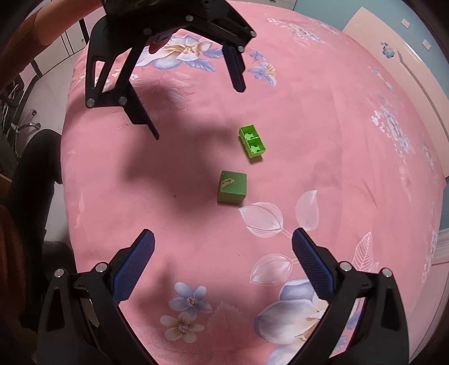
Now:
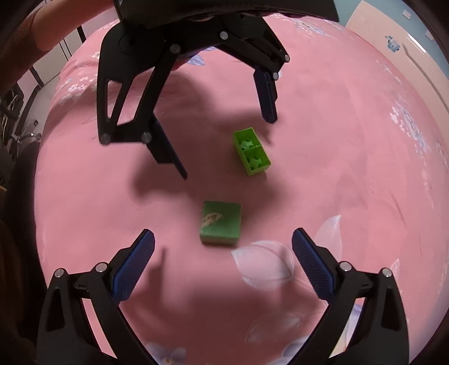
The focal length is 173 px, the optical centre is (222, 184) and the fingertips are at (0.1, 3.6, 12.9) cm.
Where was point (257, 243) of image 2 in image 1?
[256, 204]
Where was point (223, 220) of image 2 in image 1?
[235, 183]
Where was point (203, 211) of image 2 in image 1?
[222, 177]
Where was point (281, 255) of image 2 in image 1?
[273, 213]
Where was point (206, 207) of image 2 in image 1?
[223, 175]
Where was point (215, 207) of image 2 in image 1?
[229, 175]
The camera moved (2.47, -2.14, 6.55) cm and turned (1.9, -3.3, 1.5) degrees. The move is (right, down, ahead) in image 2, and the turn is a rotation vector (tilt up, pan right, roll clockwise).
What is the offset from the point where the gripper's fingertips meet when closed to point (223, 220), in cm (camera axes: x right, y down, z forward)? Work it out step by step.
Match in image 1: (235, 183)
Lens distortion: small
With the camera's turn undone = (235, 183) rotated by (-1.9, 3.3, -1.5) degrees = (245, 188)
Shift in y = 188 - 220 = -32 px
Pixels from centre = 188 - 184 = 4 px
Depth = (focal length · move down - pixels from centre · move ahead) / shift = (173 · (-2.14) - 4 · 6.55) / (-32) = (-370.22 - 26.2) / (-32) = -396.42 / (-32) = 12.4 cm
Right of the camera = (x - centre x) · depth / focal length = (223 - 222) · 12.4 / 173 = 0.1 cm
Down from the camera = (y - centre y) · depth / focal length = (220 - 184) · 12.4 / 173 = 2.6 cm
From the fingertips = (right, down, depth) - fingertips = (0.1, 2.6, 12.4) - (0.1, 3.6, 12.9) = (0.0, -1.0, -0.5) cm
Between the fingers? maybe
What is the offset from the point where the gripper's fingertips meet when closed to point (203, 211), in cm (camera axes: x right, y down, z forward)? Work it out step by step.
Match in image 1: (222, 177)
Lens distortion: small
With the camera's turn undone = (222, 177) rotated by (-1.9, 3.3, -1.5) degrees = (232, 183)
Shift in x = 232 - 203 = 29 px
Pixels from centre = 232 - 222 = 10 px
Depth = (focal length · move right - pixels from centre · move ahead) / shift = (173 · 2.47 - 10 · 6.55) / 29 = (427.31 - 65.5) / 29 = 361.81 / 29 = 12.5 cm
Right of the camera = (x - centre x) · depth / focal length = (203 - 222) · 12.5 / 173 = -1.4 cm
Down from the camera = (y - centre y) · depth / focal length = (211 - 184) · 12.5 / 173 = 2.0 cm
From the fingertips = (right, down, depth) - fingertips = (-1.4, 2.0, 12.5) - (0.1, 3.6, 12.9) = (-1.5, -1.6, -0.4) cm
Between the fingers? maybe
